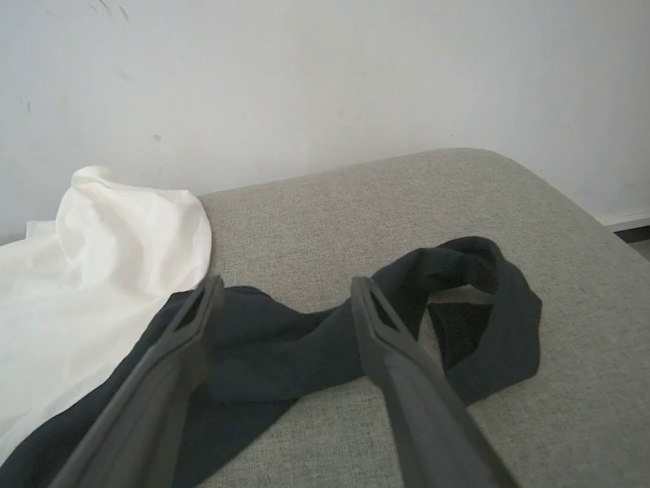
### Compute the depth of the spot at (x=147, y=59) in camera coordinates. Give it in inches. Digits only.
15.6

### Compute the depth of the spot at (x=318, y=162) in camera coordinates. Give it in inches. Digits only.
21.1

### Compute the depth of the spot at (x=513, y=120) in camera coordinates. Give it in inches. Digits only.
21.1

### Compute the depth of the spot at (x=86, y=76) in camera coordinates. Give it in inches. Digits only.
15.5

